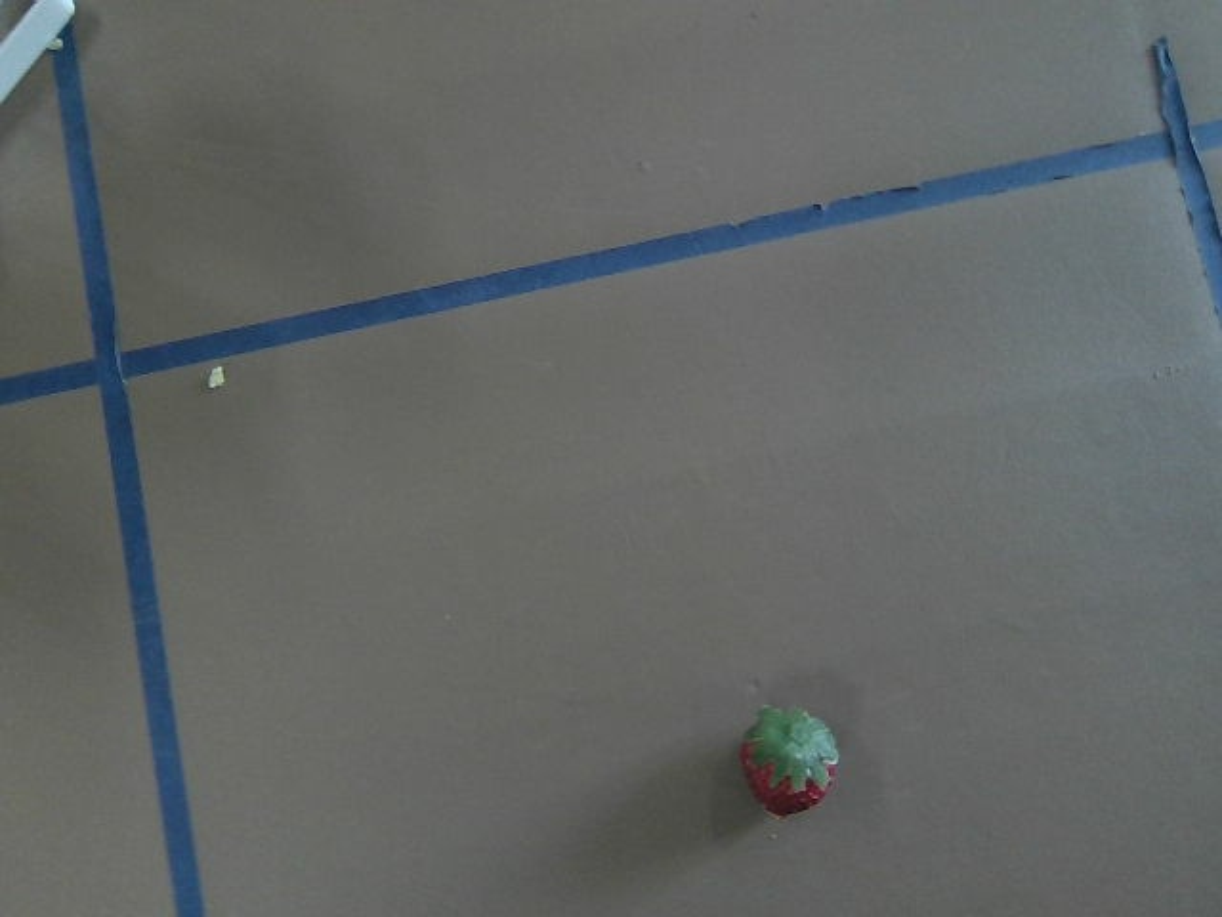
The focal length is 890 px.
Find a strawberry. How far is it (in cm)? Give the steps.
Location: (787, 753)
Opposite edges: (764, 803), (811, 717)
Span in the image = √((811 - 764)² + (803 - 717)²) = 98 px
Actual span ≈ 3.1 cm
Depth = focal length · actual span / span in the image = 890 · 3.1 / 98 = 28.2 cm
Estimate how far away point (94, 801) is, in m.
0.310
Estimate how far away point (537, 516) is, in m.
0.315
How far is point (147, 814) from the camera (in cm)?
30.9
